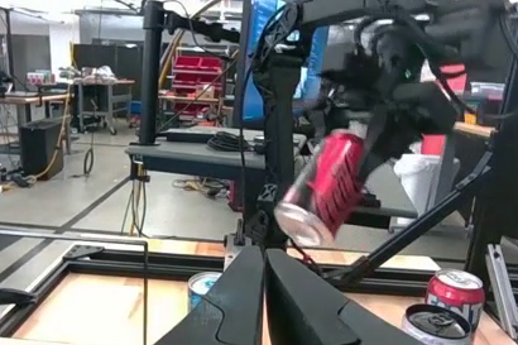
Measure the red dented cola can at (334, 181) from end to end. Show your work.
Actual size ≈ 12.7 cm
Edge pixels: (294, 239), (362, 142)
Apparent size = √((362 − 294)² + (239 − 142)²) = 118 px
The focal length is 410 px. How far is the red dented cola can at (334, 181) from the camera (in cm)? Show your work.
Distance from the camera = focal length × actual size ÷ apparent size = 410 × 12.7 ÷ 118 = 44.1 cm
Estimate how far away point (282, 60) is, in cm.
65.8
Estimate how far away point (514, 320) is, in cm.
62.4
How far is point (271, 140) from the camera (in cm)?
69.0
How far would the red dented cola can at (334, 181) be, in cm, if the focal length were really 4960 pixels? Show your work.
Distance from the camera = focal length × actual size ÷ apparent size = 4960 × 12.7 ÷ 118 = 533.8 cm
